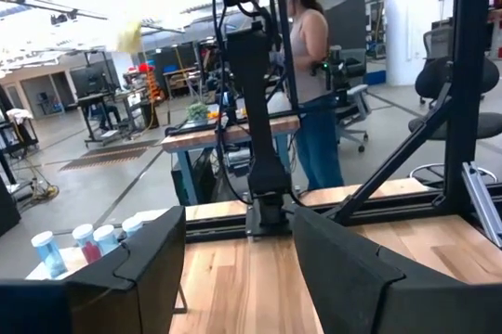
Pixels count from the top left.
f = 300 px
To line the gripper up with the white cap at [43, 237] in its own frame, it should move 0.249 m left and 0.172 m down.
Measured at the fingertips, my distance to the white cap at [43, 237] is 0.396 m.
